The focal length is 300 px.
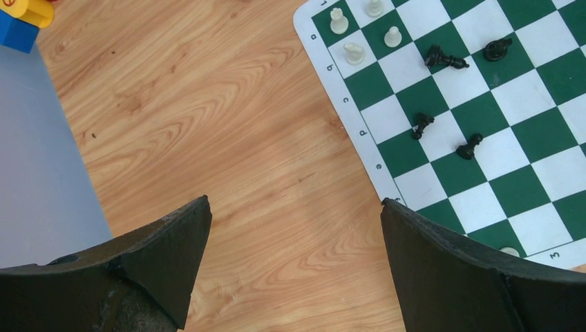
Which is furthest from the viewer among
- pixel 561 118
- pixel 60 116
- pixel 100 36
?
pixel 60 116

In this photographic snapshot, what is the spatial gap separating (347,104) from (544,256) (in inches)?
8.73

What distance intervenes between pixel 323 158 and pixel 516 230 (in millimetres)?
186

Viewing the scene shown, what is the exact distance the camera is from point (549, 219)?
256 millimetres

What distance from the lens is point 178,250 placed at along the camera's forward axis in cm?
10.8

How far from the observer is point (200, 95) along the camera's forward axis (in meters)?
0.34

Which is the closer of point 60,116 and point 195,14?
point 195,14

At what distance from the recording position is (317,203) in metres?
0.31

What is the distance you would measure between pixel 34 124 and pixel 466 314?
512mm

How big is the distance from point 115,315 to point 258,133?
265 millimetres

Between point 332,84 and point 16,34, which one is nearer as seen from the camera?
point 332,84

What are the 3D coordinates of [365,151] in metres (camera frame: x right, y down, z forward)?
(0.066, -0.017, 0.296)

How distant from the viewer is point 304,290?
317 mm

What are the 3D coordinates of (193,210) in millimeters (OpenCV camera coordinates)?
(-44, 18, 125)

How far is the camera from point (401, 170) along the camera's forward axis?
287 millimetres

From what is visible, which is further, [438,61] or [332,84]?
[332,84]

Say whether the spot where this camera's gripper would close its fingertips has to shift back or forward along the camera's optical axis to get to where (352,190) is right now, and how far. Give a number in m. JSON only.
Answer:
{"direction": "forward", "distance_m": 0.151}

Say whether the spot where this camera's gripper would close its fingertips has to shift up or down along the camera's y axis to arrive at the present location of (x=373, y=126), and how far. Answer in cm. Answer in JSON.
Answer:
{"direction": "up", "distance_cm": 5.8}

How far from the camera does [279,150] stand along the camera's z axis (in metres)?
0.32

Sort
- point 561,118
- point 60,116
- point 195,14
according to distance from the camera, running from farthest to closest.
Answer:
point 60,116 > point 195,14 > point 561,118

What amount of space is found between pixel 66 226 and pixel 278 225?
0.27 meters

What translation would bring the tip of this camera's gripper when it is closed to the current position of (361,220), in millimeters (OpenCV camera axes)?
(64, 35, 150)

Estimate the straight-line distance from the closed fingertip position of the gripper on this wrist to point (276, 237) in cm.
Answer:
18.4

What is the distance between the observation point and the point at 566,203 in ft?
0.83

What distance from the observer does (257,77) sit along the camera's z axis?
0.33 metres

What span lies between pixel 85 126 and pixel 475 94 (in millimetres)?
458

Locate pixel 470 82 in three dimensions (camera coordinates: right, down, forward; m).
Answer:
(0.157, -0.078, 0.270)
